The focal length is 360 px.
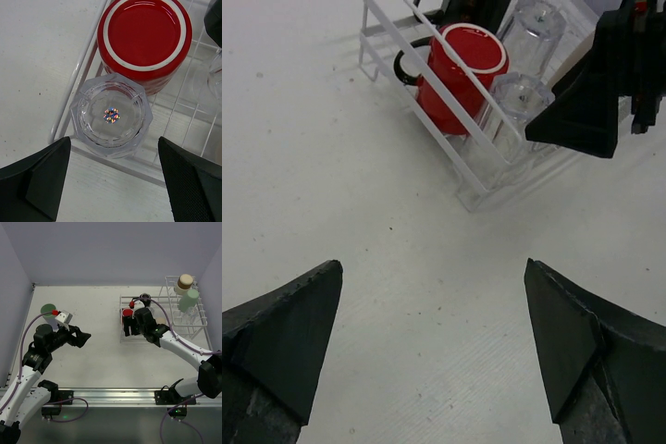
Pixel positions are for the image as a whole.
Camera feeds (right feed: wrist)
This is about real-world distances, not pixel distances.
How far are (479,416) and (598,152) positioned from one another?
0.265 m

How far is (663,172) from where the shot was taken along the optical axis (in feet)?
1.854

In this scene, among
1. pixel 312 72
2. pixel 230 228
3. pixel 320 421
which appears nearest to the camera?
pixel 320 421

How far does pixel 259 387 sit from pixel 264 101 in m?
0.415

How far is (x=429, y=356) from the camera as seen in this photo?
35.4 centimetres

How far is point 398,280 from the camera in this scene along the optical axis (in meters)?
0.377

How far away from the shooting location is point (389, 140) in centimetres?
44.5

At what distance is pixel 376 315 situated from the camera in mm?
356

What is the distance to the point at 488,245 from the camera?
1.389 feet

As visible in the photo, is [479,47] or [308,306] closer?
[308,306]

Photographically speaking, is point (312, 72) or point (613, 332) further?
point (312, 72)

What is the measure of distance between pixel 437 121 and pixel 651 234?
0.342 m

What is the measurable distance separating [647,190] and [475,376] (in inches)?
15.30

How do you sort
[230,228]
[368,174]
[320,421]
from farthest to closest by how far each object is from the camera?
[368,174], [230,228], [320,421]

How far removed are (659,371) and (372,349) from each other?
1.027 ft

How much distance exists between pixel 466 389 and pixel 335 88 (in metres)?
0.384

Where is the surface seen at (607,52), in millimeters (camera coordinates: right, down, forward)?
(106, -109, 229)

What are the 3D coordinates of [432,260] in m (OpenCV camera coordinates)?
(-0.013, 0.042, 0.396)

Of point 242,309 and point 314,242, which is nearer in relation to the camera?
point 242,309

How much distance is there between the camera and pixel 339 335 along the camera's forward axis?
33.9 cm

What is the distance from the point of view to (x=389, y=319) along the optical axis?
14.09 inches

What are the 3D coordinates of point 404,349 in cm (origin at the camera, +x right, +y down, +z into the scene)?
(-3.8, 12.4, 35.0)

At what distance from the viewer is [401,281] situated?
37.7 cm
